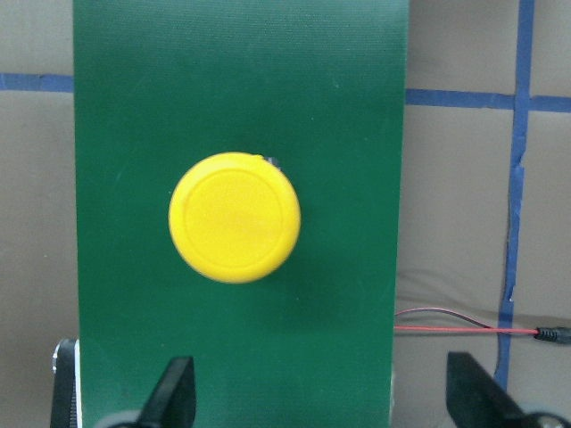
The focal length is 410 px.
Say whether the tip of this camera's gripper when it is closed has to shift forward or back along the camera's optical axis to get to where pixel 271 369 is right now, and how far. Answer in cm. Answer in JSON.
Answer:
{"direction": "forward", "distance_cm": 4.0}

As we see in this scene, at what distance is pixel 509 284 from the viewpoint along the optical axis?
0.276m

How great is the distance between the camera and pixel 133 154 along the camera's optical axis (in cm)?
18.6

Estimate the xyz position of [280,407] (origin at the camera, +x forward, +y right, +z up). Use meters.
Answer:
(0.202, -0.003, -0.094)

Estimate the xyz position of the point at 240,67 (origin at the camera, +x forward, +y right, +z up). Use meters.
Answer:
(0.186, -0.021, 0.066)

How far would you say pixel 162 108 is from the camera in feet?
0.607

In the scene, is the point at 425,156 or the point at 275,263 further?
the point at 425,156

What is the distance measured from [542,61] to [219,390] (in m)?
0.276

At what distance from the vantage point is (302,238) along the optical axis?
194 mm

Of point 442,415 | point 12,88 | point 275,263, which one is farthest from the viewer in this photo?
point 442,415

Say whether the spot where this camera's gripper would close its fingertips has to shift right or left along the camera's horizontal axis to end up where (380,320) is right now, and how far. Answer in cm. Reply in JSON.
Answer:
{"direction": "right", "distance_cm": 3.3}

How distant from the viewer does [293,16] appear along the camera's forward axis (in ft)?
0.606

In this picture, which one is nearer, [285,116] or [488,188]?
[285,116]

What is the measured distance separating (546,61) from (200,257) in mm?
255

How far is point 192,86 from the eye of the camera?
18.5cm

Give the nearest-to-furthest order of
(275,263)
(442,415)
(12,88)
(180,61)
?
(275,263) → (180,61) → (12,88) → (442,415)

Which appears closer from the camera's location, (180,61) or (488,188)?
(180,61)

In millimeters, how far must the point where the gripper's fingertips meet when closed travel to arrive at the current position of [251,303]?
48

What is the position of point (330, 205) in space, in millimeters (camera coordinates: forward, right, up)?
(193, 20, 4)

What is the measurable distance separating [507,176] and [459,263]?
6.5 centimetres

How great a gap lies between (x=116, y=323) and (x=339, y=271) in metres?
0.107

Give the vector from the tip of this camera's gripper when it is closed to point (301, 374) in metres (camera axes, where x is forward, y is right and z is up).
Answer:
(0.040, -0.005, -0.020)

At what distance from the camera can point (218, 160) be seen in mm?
145

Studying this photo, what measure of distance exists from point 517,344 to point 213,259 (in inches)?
9.34

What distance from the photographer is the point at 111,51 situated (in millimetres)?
181

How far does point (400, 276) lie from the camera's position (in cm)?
27.3

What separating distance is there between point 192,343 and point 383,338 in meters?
0.091
